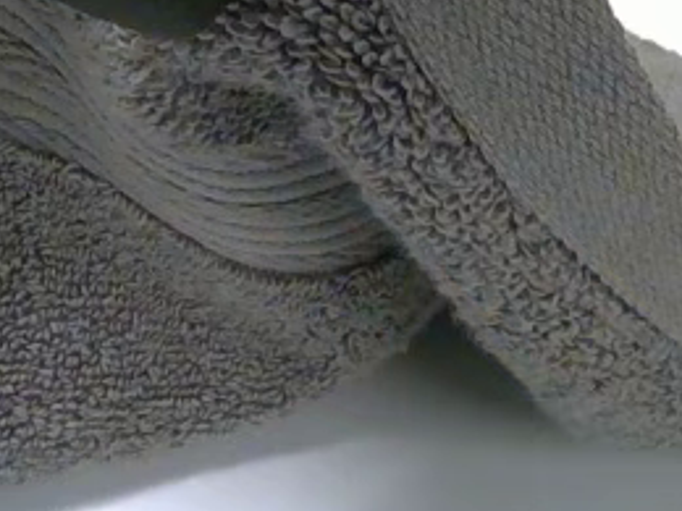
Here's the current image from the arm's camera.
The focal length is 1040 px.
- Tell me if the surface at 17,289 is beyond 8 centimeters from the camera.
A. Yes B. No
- A.
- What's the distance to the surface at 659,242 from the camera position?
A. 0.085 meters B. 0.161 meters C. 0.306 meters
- B.
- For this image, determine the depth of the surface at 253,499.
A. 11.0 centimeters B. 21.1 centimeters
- B.
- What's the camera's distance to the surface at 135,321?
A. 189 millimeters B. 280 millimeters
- A.
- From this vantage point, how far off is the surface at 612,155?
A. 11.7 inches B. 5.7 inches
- B.
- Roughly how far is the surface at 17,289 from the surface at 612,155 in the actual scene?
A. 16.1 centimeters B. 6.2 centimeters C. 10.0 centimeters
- C.
